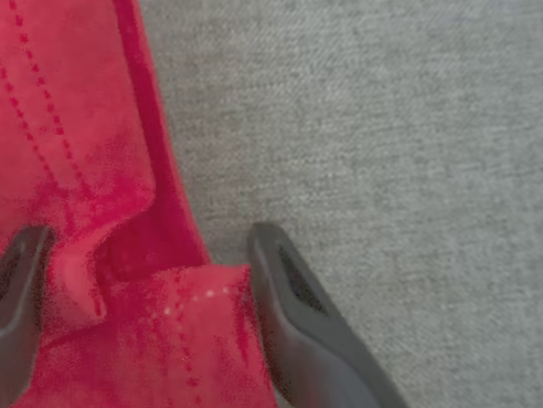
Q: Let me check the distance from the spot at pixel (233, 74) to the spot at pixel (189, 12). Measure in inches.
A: 0.6 inches.
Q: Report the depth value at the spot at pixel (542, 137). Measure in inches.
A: 4.2 inches.
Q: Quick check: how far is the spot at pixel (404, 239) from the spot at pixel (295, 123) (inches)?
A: 1.1 inches.
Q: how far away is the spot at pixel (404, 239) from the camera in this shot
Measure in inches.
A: 4.0 inches.
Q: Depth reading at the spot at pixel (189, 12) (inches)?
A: 4.0 inches.
